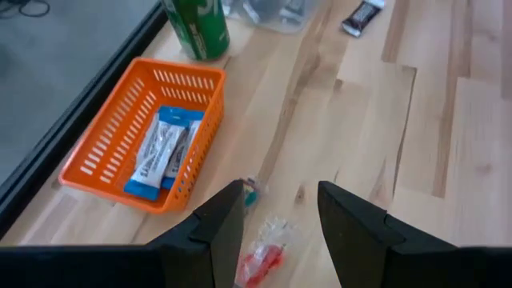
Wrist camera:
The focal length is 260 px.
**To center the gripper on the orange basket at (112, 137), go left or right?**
For alignment with the orange basket at (112, 137), the direction of travel is left.

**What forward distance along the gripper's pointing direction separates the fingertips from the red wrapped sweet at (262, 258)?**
The approach depth from the fingertips to the red wrapped sweet at (262, 258) is about 8.4cm.

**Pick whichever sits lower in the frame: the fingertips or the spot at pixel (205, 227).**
In the frame, the spot at pixel (205, 227) appears lower than the fingertips.

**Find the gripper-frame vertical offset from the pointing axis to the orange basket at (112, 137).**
The up/down move of the end effector in its own frame that lines it up with the orange basket at (112, 137) is 2.8cm down.

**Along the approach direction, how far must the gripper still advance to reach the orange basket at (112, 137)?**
Only counting the approach direction, the orange basket at (112, 137) is forward of the fingertip plane by 16.1cm.

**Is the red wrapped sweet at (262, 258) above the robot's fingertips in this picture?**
No.

